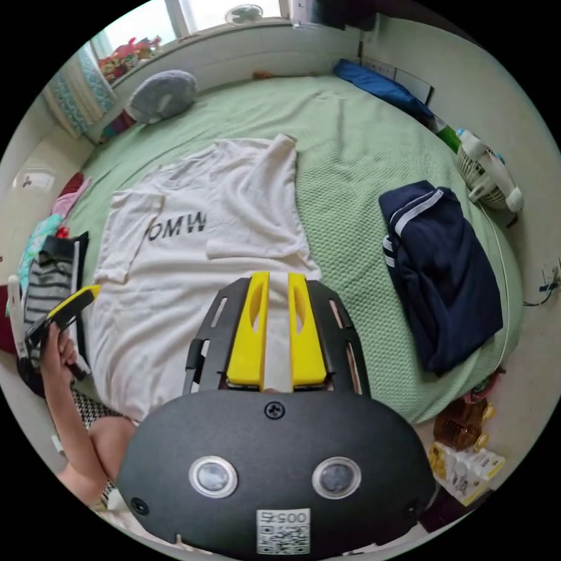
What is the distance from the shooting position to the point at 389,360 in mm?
220

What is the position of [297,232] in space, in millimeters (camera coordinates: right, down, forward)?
(27, -77, 267)

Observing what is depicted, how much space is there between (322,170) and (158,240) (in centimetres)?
37.8

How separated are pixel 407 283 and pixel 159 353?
16.83 inches

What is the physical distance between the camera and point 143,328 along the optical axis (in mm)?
261

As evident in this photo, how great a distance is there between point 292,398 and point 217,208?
338 millimetres

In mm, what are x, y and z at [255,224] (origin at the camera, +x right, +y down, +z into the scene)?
(-42, -95, 282)

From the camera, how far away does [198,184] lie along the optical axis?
0.337 meters

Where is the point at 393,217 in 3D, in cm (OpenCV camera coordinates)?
(18.1, -10.0, 22.9)

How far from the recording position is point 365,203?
0.281 m

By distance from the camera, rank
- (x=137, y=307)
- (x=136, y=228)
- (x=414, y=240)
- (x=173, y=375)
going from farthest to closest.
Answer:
1. (x=136, y=228)
2. (x=137, y=307)
3. (x=173, y=375)
4. (x=414, y=240)

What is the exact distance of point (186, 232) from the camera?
11.88 inches

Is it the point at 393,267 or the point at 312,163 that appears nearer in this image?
the point at 393,267

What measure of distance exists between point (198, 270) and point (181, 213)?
0.154 m

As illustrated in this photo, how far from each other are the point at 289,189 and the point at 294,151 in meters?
0.103

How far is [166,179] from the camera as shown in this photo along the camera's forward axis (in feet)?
1.190

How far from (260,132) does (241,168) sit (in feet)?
0.559

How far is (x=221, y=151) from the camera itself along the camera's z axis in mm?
364

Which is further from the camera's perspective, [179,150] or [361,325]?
[179,150]

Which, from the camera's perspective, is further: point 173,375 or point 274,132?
point 274,132

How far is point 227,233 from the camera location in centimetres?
28.5

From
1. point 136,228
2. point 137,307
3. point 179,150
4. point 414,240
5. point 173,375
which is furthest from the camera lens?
point 179,150

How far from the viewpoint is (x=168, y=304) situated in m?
0.269
